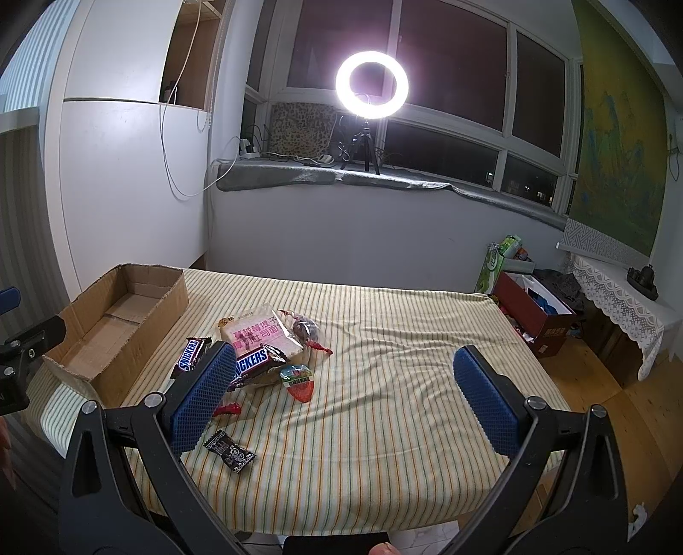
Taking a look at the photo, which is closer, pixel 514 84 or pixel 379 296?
pixel 379 296

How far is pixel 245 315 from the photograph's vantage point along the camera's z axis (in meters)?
0.341

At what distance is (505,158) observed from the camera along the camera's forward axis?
147.7cm

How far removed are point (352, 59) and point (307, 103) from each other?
68.5 cm

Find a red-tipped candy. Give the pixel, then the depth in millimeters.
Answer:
(299,380), 281 millimeters

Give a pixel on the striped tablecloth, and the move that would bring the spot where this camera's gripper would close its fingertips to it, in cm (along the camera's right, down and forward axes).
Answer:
(384,384), offset (5.2, 10.8, 17.8)

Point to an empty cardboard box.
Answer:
(115, 320)

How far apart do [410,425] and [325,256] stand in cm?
74.8

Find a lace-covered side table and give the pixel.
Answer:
[619, 299]

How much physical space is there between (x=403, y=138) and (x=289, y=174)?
0.979 meters

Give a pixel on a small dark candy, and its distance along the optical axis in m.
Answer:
(231,451), 0.190 m

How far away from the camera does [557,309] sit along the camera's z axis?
2.314 ft

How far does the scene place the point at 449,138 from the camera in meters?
1.452

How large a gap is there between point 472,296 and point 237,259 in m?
0.811

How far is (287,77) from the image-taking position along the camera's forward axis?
49.49 inches

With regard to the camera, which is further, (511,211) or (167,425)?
(511,211)

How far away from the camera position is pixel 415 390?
30.2cm

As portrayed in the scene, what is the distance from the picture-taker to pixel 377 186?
2.784 feet

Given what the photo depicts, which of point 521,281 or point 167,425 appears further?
point 521,281

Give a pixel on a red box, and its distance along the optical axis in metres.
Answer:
(538,312), 0.648 metres

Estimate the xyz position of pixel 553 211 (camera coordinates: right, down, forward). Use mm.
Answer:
(1759, -493, 1631)

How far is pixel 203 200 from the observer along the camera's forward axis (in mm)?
825

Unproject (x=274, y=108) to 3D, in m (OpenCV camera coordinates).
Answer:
(-0.403, -0.952, 1.305)
